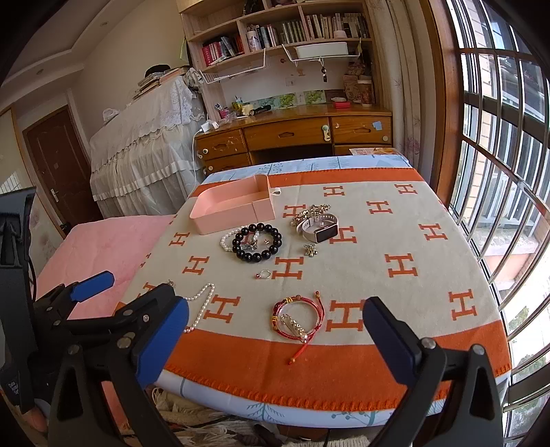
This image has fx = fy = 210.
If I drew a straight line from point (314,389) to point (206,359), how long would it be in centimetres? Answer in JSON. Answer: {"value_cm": 14.0}
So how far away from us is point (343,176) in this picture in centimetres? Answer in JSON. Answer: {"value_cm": 49.9}
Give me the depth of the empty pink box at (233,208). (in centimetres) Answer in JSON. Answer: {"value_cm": 40.2}
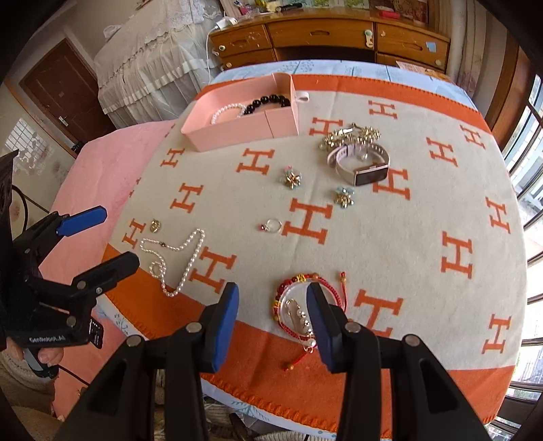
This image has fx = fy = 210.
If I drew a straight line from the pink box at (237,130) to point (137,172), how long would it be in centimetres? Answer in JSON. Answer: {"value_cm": 51.7}
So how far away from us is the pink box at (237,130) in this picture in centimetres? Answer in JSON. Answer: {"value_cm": 26.6}
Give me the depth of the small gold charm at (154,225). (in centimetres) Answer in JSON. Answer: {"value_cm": 27.0}
